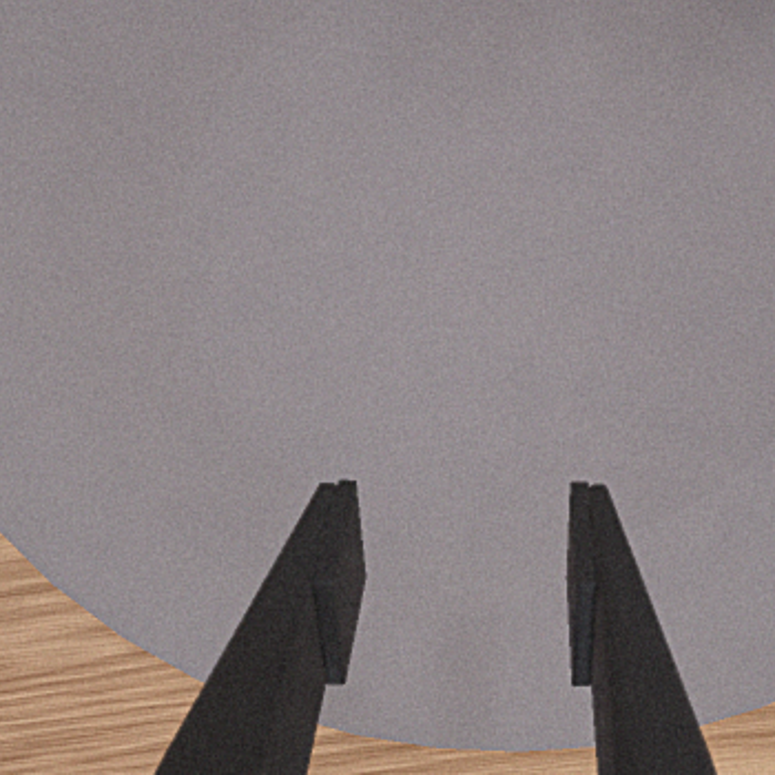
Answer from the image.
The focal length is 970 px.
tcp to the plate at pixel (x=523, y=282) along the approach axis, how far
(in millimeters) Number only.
83
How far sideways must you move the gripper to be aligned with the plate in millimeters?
right 8
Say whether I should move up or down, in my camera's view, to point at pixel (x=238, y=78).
up
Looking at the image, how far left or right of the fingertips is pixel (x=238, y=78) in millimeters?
left 46
